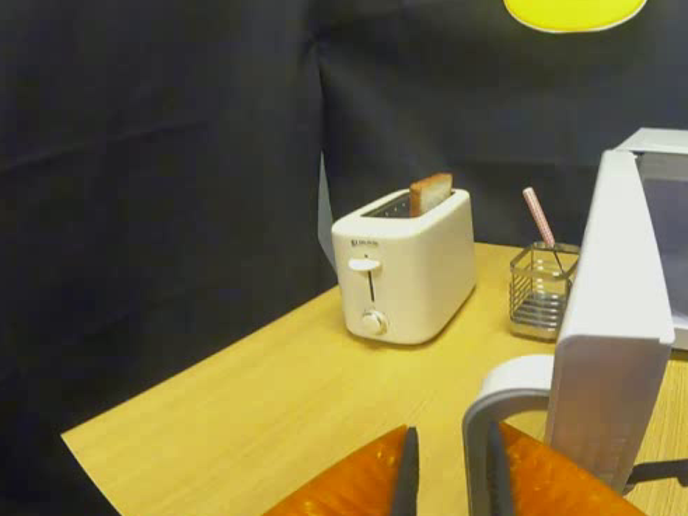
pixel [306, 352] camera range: 56.8 centimetres
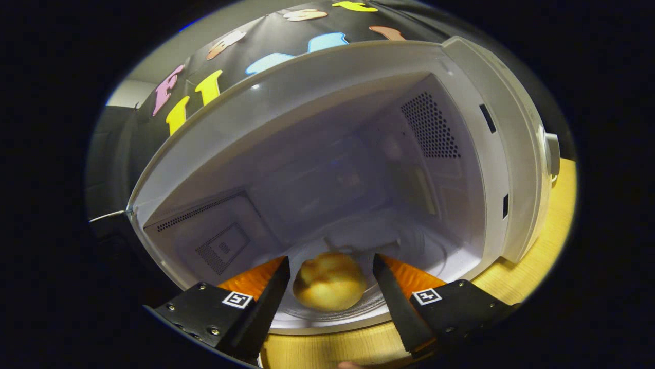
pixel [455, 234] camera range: 12.4 centimetres
